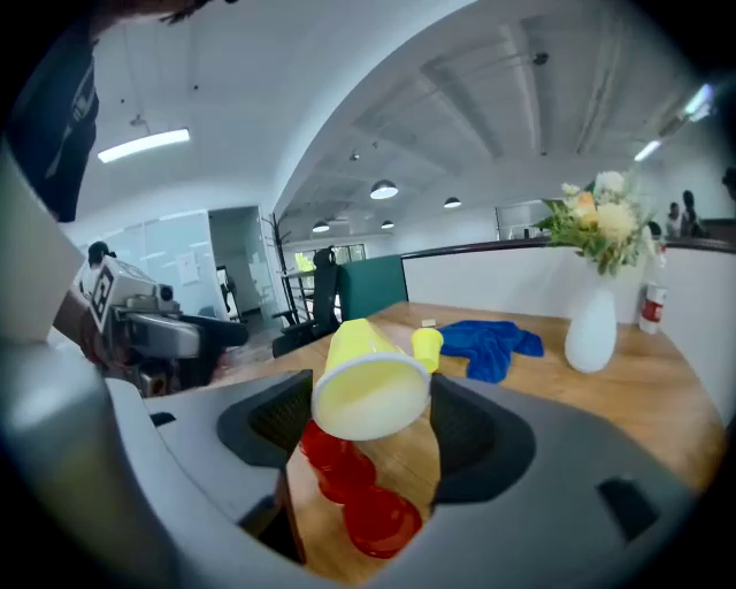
[INFO] measured depth of the spot at x=317, y=236: 5.20 metres.
[INFO] true distance the spot at x=251, y=227 to the spot at x=317, y=236: 2.49 metres.
[INFO] the spot at x=354, y=426 distance from viewpoint: 0.09 metres.
[INFO] distance from camera to the spot at x=296, y=334: 1.41 metres.
[INFO] camera-to-spot at x=251, y=227 distance: 2.84 metres.
[INFO] camera depth of the spot at x=240, y=208: 2.37 metres.
[INFO] distance from camera to the spot at x=306, y=418: 0.08 metres.
[INFO] camera-to-spot at x=278, y=175 distance: 2.07 metres.
